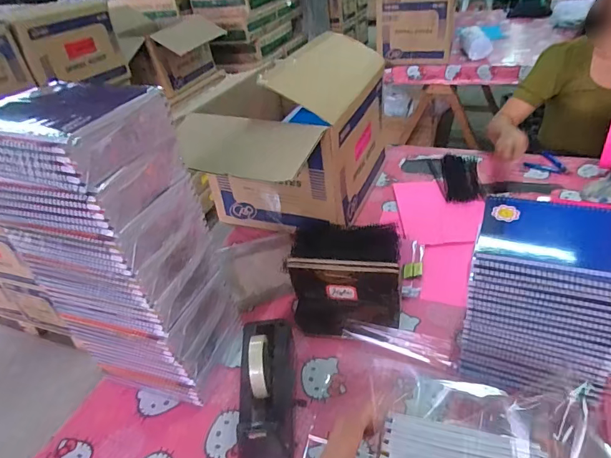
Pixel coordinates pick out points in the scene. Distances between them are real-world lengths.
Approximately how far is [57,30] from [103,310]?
5.316 feet

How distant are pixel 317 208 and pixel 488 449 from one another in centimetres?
65.7

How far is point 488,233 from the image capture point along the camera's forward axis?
61.4cm

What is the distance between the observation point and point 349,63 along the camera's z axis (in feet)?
3.371

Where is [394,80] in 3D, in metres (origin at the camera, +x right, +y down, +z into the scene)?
(0.466, -0.777, 2.242)

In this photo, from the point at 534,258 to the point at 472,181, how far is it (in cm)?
65.0

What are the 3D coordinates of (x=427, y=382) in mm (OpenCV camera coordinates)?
(199, 250, 694)

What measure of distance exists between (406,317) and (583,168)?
74.9cm

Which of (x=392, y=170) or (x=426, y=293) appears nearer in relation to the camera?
(x=426, y=293)

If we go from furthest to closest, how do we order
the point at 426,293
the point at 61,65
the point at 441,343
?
the point at 61,65, the point at 426,293, the point at 441,343

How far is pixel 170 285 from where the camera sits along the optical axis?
61.4cm

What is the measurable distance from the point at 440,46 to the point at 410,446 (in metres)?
2.094

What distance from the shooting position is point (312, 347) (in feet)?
2.555

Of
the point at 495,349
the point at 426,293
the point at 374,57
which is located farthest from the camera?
the point at 374,57

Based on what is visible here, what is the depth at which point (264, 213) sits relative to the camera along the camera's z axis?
3.622ft

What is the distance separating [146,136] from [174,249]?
16.1 centimetres

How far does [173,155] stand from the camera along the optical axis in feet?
1.935

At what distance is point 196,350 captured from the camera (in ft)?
2.257

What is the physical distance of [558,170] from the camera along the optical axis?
1160mm

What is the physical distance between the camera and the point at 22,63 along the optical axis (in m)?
1.683

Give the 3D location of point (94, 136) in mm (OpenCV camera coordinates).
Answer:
(-223, -98, 471)

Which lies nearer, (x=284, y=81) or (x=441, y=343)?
(x=441, y=343)

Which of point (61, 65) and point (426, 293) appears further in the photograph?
point (61, 65)
